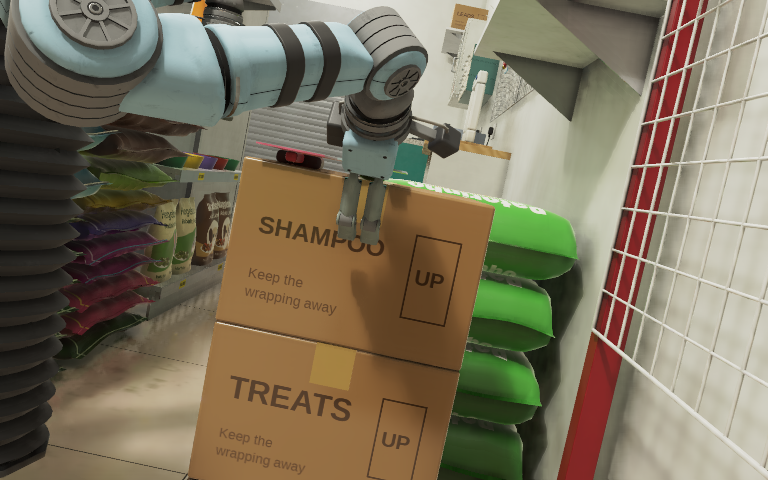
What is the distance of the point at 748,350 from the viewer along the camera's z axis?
1.798 ft

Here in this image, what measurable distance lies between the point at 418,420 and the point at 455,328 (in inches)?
4.73

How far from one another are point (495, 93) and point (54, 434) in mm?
3227

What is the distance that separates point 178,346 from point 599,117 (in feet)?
4.316

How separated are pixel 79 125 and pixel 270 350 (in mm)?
412

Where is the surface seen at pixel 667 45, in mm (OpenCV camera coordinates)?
(387, -266, 909)

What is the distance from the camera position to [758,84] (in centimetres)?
77.8

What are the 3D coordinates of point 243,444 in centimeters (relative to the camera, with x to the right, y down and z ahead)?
(-17.1, 24.8, 80.7)

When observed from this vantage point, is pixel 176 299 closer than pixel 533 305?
No

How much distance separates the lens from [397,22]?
0.551 metres

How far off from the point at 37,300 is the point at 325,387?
327mm

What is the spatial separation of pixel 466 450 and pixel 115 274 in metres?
1.035

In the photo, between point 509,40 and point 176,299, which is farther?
point 176,299

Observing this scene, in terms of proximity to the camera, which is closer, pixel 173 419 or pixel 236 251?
pixel 236 251

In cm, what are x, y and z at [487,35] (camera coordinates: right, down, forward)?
(24.5, -48.4, 157.6)

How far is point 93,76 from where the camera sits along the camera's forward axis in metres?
0.398

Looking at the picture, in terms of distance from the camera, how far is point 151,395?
61.11 inches

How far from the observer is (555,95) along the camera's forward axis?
1.735m

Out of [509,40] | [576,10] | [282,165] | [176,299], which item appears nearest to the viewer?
[282,165]

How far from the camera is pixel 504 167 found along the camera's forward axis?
274.9cm

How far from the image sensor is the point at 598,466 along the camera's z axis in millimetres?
1041

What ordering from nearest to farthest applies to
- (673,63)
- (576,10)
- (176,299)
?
(673,63) → (576,10) → (176,299)

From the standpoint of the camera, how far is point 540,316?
1.299 m
